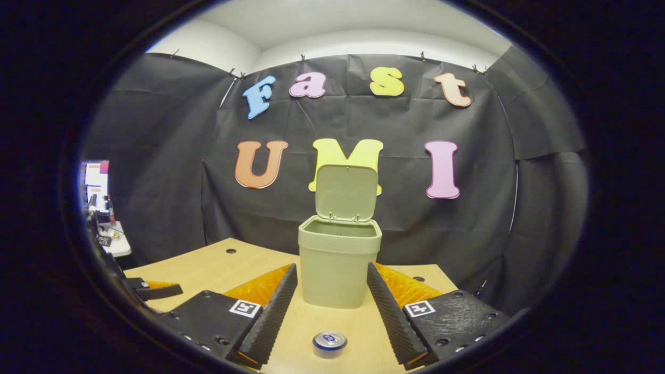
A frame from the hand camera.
Point column 244, row 297 and point column 412, row 185: which is further from the camera?
Answer:
point column 412, row 185
Depth reading at point column 349, row 85, in centimeters? Roughly is fine. Number only.
Answer:
80
Relative to the camera, is point column 318, row 92 nearer than point column 428, row 87?
Answer:
no
Estimate how far from the lens point column 257, row 215 is. Measure in centimeters. Roughly is fine. Number only.
Answer:
81
What's the distance from my viewpoint to point column 448, row 91, in centimeters? Roughly is fine. Number only.
Answer:
60
Distance between point column 412, row 185 and point column 257, row 215 please
Measure in centimeters. Roughly is fine. Number only.
Answer:
77
